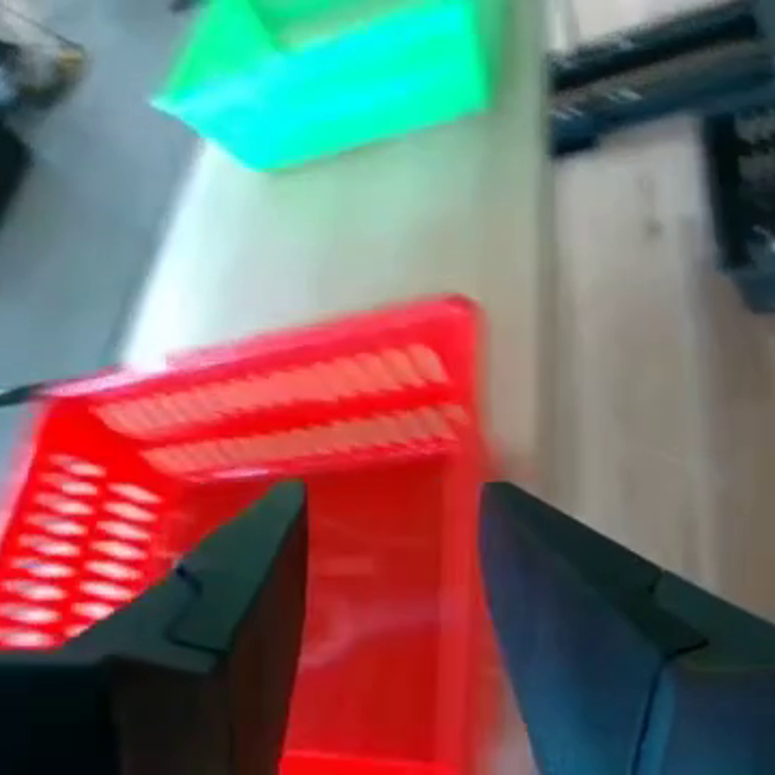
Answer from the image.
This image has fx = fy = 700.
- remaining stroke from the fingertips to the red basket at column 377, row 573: 8.0 cm.
